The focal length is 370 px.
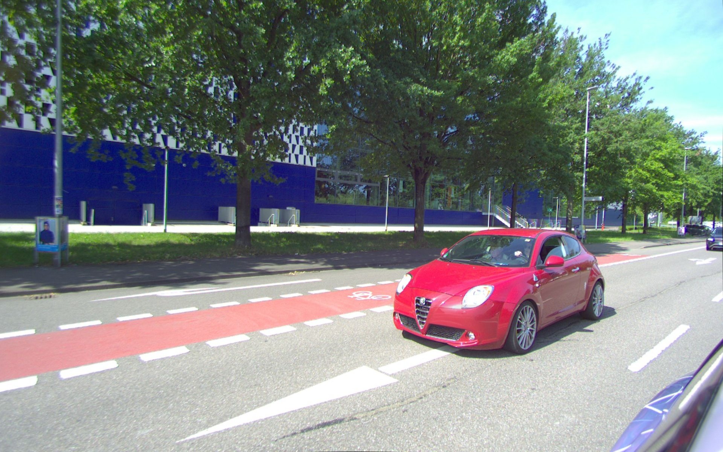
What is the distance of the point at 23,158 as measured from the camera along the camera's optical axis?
20418 millimetres

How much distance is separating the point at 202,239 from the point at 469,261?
14.3 meters

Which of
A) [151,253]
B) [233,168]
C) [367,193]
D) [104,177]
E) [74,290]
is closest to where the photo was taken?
[74,290]

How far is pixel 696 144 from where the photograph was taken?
46423 mm

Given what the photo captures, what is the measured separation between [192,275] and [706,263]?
1950cm

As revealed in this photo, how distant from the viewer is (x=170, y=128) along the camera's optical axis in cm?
1205

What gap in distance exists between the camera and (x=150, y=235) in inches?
662

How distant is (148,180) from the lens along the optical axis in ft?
79.8

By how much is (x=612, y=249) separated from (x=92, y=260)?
25373 millimetres

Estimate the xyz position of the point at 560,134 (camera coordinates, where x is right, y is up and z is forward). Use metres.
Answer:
(13.22, 5.43, 24.20)

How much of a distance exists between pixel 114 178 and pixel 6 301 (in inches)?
746

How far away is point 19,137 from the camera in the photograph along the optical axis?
2029 cm

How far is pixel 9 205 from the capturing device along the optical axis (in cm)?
2016

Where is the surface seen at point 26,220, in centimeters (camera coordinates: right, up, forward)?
(-1821, 9, 2063)

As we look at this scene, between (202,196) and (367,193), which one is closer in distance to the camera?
(202,196)

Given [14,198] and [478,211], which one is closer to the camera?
[14,198]

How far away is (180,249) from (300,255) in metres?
4.29

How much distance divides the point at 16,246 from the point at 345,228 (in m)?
19.3

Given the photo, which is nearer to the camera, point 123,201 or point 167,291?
point 167,291

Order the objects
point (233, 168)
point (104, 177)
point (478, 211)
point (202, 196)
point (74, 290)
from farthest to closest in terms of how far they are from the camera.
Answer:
point (478, 211) → point (202, 196) → point (104, 177) → point (233, 168) → point (74, 290)

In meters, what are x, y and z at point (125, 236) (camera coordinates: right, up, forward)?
(-9.79, -0.62, 15.86)

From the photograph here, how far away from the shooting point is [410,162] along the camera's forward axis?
1899 centimetres

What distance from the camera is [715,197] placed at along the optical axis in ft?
183
